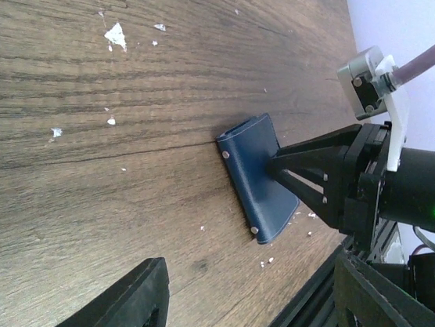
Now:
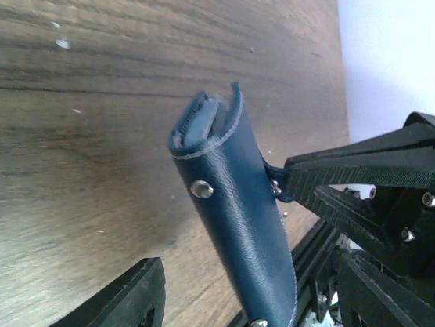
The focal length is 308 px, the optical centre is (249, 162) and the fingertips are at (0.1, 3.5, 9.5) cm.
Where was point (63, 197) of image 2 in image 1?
[117, 235]
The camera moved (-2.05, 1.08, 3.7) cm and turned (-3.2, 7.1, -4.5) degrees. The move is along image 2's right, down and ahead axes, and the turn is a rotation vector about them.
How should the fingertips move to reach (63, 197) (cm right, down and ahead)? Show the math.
Match in image 1: (117, 235)
Lens distortion: small
With the camera's turn undone = (117, 235) rotated by (3.2, -7.1, 4.5) degrees = (66, 209)
Parallax in y = 209 - 197 = 12 px
Pixels from centre = 209 - 162 = 47 px
Depth = (focal length * move down - pixels from centre * move ahead) / parallax = (308 * 1.08 - 47 * 3.7) / 12 = (332.64 - 173.9) / 12 = 158.74 / 12 = 13.2 cm
Right of the camera = (x - centre x) * depth / focal length = (63 - 249) * 13.2 / 308 = -8.0 cm
Down from the camera = (y - centre y) * depth / focal length = (197 - 162) * 13.2 / 308 = 1.5 cm
Offset = (right, down, depth) - fingertips = (-8.0, 1.5, 13.2) - (0.1, 3.5, 9.5) = (-8.1, -2.0, 3.7) cm
Between the fingers? no
